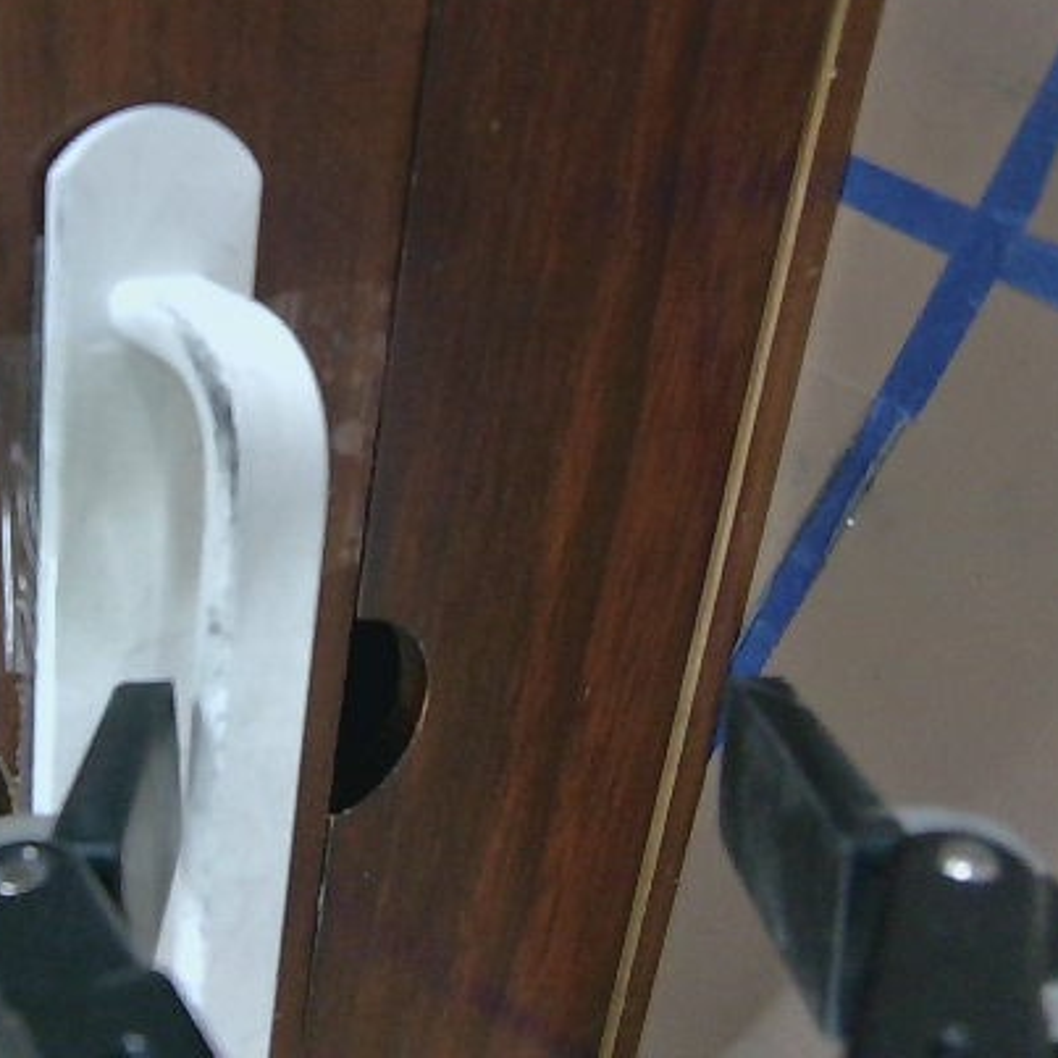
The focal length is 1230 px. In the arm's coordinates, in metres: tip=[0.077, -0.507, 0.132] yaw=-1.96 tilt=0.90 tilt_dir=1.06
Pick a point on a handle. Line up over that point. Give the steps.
Handle: pixel (221, 584)
Going straight down, the gripper lands at: (958, 566)
Offset right in the image ~ -0.003 m
Offset up in the image ~ 0.023 m
Image right, in the arm's axes = (cos(yaw), sin(yaw)) = (cos(-1.96), sin(-1.96)) = (-0.379, -0.925)
Image up, in the arm's axes = (-sin(yaw), cos(yaw)) = (0.925, -0.379)
Move = offset right * image right + offset up * image up = -0.003 * (-0.379, -0.925) + 0.023 * (0.925, -0.379) = (0.022, -0.006) m
Goal = tip + move = (0.077, -0.507) + (0.022, -0.006) = (0.099, -0.513) m
Distance to move = sqrt(0.022**2 + (-0.006)**2) = 0.023 m
Already lined up (within 0.02 m)? 0.023 >= 0.02, so no
